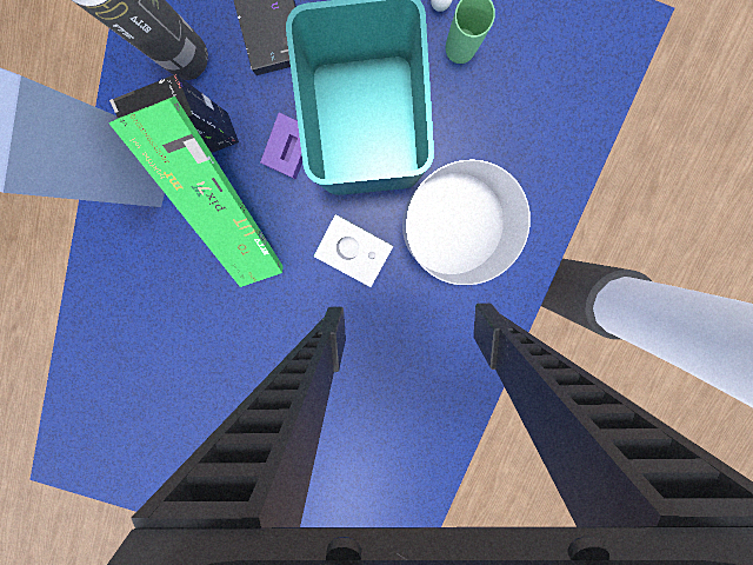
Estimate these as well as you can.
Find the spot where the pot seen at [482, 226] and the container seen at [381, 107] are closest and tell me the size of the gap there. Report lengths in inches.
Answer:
0.2
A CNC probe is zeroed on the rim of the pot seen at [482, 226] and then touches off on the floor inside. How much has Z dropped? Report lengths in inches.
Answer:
2.6
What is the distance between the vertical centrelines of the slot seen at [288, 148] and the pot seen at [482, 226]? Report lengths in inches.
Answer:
8.5
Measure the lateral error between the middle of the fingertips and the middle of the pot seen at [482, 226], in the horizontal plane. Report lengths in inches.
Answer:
3.5
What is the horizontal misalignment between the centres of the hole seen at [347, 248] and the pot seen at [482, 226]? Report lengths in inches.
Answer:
5.1
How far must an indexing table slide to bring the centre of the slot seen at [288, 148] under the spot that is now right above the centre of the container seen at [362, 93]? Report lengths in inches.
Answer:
3.7
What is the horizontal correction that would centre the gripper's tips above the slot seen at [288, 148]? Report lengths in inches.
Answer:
7.1
